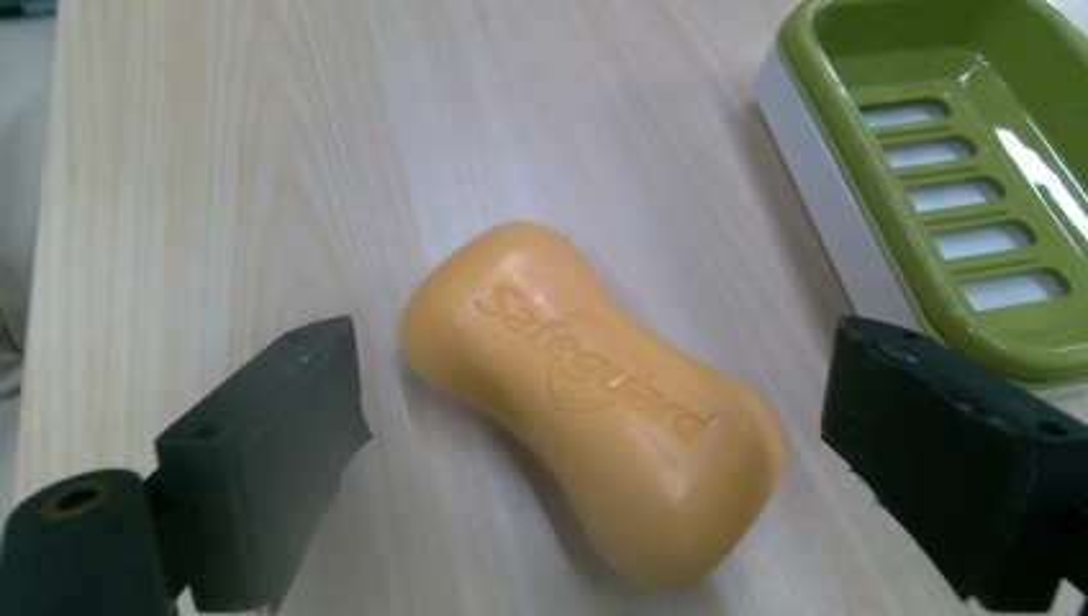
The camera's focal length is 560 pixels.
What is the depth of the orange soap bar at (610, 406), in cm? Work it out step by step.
Physical size ≈ 8.7 cm
Opposite edges: (458, 254), (741, 537)
Size in the image = √((741 - 458)² + (537 - 254)²) = 400 px
Distance = focal length × physical size / size in the image = 560 × 8.7 / 400 = 12.2 cm
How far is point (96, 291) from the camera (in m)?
0.156
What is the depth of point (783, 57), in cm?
16.9
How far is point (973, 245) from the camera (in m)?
0.168
